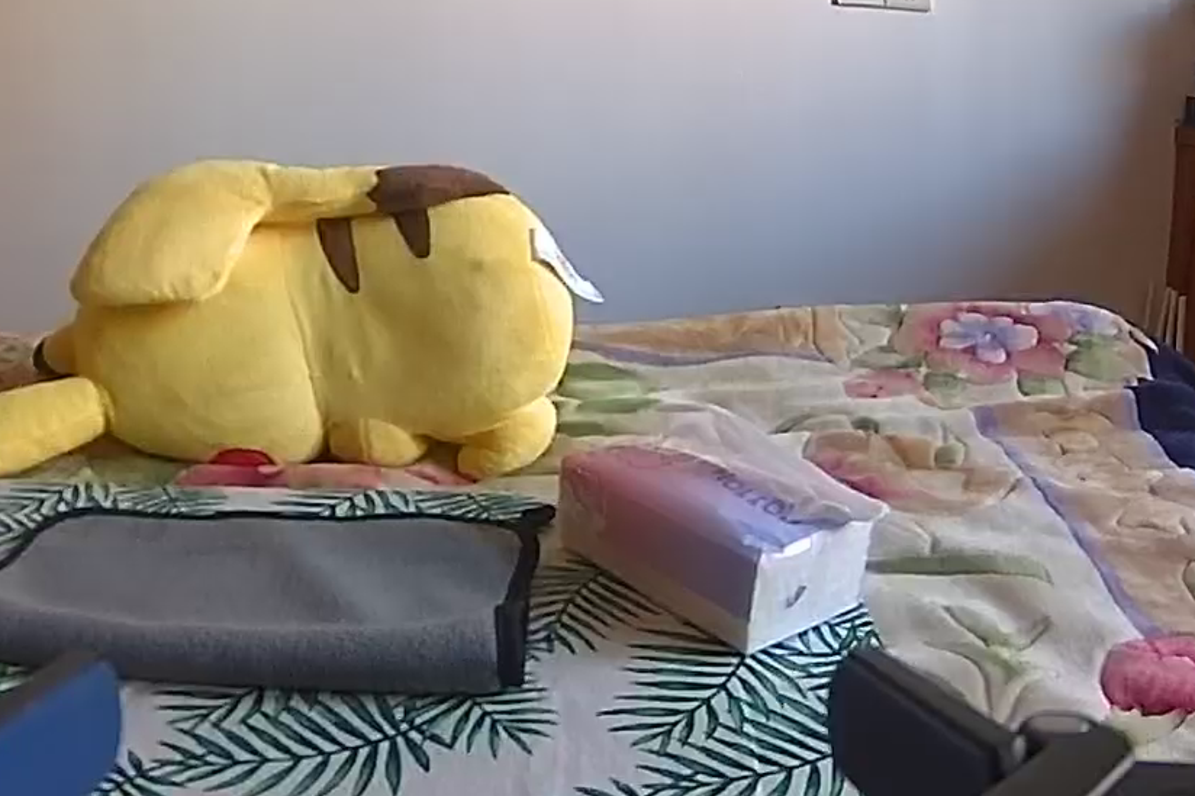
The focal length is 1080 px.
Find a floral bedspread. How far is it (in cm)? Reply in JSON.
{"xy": [1050, 566], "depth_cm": 57.4}
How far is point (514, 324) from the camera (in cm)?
73.5
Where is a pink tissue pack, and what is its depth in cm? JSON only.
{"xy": [744, 540], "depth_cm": 47.1}
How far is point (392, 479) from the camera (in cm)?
73.9
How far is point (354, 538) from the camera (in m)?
0.578
